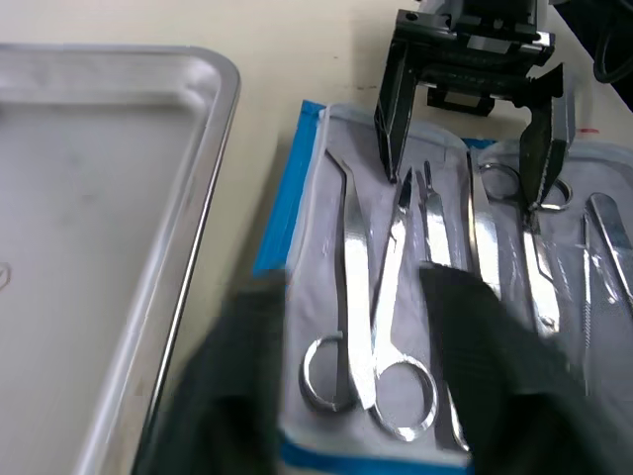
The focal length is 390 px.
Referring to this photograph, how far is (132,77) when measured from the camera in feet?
0.809

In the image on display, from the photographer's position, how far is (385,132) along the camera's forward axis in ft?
0.589

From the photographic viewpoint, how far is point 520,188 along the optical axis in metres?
0.184

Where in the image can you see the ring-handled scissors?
(385, 305)

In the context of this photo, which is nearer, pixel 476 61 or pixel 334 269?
pixel 334 269

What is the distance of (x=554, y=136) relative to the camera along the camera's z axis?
17.1 centimetres

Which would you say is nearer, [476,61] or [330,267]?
[330,267]

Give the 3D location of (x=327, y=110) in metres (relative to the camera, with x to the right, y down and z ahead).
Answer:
(0.005, -0.065, 0.198)

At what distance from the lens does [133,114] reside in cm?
24.0

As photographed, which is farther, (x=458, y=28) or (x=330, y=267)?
(x=458, y=28)

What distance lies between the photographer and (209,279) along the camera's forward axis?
164mm

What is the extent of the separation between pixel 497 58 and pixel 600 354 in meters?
0.141

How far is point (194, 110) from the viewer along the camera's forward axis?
237mm

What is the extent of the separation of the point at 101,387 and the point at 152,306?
0.036m

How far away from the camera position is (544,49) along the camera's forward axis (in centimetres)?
18.1

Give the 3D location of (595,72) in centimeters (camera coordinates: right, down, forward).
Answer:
(18.0, -10.6, 24.7)

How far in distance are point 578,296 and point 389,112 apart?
0.113m

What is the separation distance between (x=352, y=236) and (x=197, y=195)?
0.071 meters
